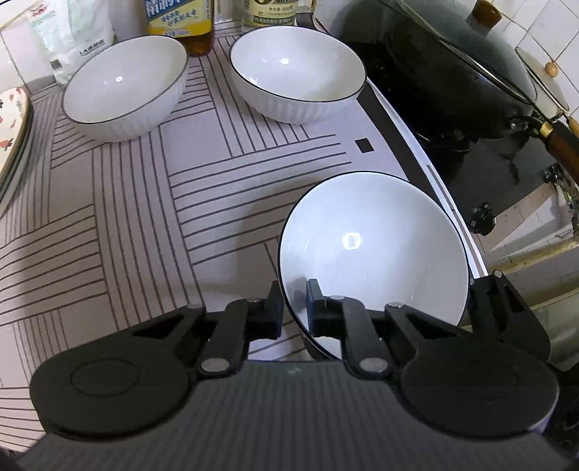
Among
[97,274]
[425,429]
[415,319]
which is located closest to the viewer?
[425,429]

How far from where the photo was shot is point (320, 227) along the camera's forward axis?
0.578 feet

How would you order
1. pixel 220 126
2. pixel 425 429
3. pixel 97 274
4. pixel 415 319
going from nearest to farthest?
pixel 425 429
pixel 415 319
pixel 97 274
pixel 220 126

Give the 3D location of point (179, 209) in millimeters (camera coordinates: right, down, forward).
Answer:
(-88, -9, 194)

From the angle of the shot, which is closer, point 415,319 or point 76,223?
point 415,319

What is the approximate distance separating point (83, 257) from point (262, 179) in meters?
0.163

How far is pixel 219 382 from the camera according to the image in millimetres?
53

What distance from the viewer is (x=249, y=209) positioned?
204 mm

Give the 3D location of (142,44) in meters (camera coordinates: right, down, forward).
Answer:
(-0.142, -0.166, 0.183)

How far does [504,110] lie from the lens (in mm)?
214

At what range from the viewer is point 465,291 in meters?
0.138

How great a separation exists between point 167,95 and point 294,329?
19.3 cm

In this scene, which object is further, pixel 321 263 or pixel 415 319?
pixel 321 263

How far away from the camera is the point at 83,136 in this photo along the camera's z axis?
0.199 m

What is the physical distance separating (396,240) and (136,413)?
7.17 inches

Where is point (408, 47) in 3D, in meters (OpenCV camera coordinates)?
(0.138, -0.211, 0.254)

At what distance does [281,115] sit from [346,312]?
159 millimetres

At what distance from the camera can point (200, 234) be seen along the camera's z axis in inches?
7.49

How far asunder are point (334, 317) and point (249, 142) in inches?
6.85

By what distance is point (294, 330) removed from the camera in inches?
7.16

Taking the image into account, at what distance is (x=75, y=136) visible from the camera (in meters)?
0.198

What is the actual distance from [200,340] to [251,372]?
3.1 centimetres

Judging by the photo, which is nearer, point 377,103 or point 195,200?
point 195,200
